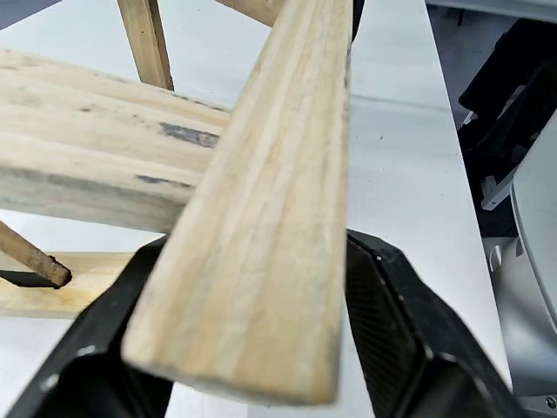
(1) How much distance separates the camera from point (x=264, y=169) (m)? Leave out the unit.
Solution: 0.070
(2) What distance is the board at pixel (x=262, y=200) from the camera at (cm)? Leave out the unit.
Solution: 6.5
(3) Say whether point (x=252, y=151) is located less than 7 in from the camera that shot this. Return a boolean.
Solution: True
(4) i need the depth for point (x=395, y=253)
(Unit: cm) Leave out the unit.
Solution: 6.9
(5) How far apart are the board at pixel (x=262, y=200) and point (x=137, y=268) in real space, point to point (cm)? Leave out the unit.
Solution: 3.4
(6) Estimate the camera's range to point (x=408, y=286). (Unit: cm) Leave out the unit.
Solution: 6.1
